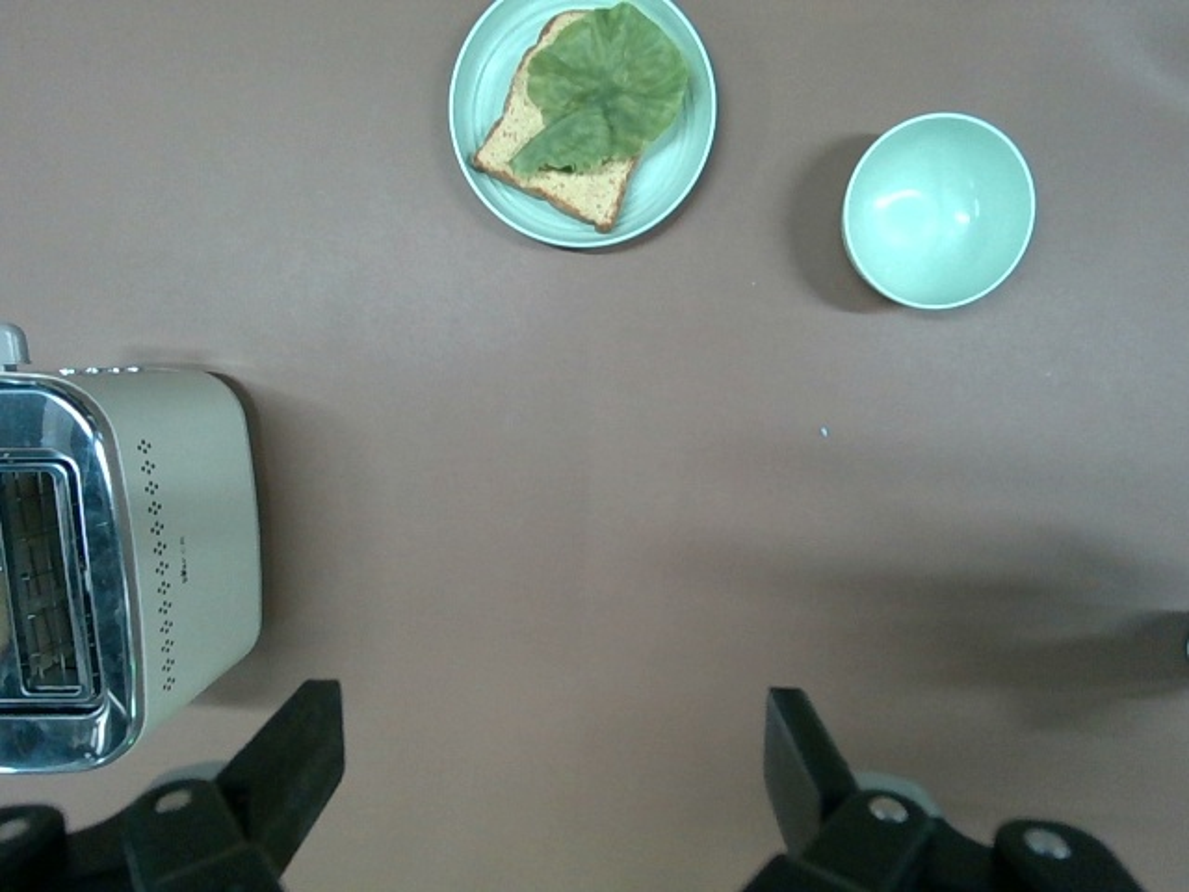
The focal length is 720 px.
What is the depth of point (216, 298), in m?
0.58
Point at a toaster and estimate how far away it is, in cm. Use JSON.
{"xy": [179, 539], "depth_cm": 48.5}
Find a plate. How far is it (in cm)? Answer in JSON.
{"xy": [480, 112], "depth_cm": 54.4}
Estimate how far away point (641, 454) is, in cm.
58.9
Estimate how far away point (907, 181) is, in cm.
53.5
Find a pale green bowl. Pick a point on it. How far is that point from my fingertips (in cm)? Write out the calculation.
Where the fingertips would meet: pixel (555, 726), depth ≈ 16.4 cm
Pale green bowl: pixel (939, 210), depth ≈ 54.0 cm
Forward = object depth - fingertip depth = 54.0 - 16.4 = 37.6 cm
Right of the fingertips ≈ 26.6 cm
Down from the fingertips ≈ -24.6 cm
Straight-line distance = √(forward² + right² + down²) = √(37.6² + 26.6² + (-24.6)²) = 52.2 cm
